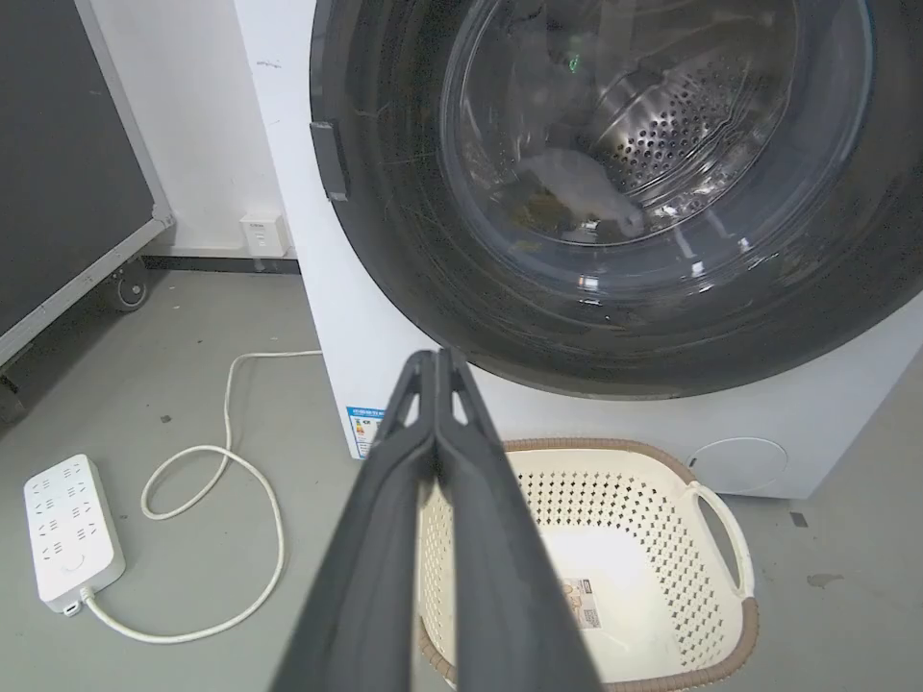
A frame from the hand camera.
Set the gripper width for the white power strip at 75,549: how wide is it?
10.8 cm
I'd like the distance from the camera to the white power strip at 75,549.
60.1 cm
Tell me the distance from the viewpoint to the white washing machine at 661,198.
41.8 cm
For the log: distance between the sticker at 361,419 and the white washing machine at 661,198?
43.4 cm
